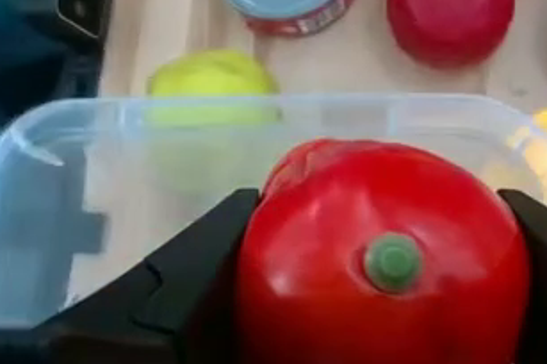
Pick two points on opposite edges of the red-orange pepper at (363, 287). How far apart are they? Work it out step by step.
Physical size ≈ 4.0 cm
Edge pixels: (237, 281), (527, 296)
Size in the image = √((527 - 237)² + (296 - 281)²) = 290 px
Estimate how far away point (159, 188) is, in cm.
33.5
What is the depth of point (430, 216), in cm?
7.7
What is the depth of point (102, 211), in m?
0.34
